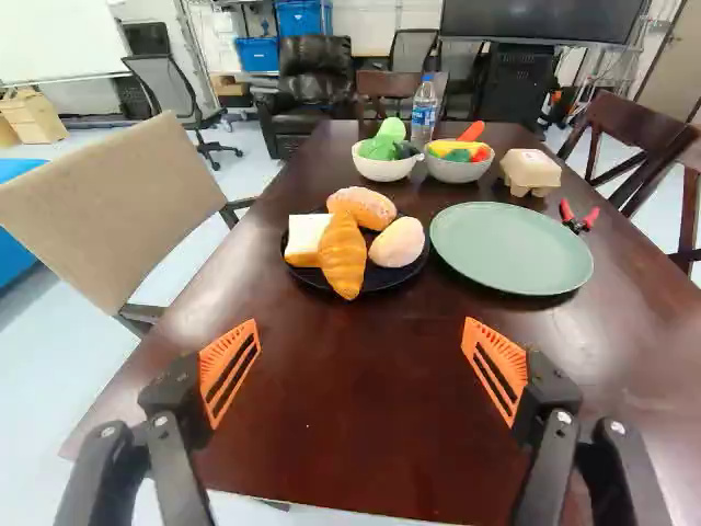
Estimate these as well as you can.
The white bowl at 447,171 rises 5.5cm from the tabletop.
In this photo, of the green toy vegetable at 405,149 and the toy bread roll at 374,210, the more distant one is the green toy vegetable.
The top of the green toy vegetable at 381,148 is 8.9cm above the tabletop.
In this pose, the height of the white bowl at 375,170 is 5.4cm.
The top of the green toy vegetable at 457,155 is 7.2cm above the tabletop.
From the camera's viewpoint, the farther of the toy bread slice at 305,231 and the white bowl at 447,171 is the white bowl.
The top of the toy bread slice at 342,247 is 7.7cm above the tabletop.
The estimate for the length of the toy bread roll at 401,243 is 9.6cm.
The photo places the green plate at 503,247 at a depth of 45.5cm.
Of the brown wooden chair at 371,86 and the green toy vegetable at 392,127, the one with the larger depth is the brown wooden chair.
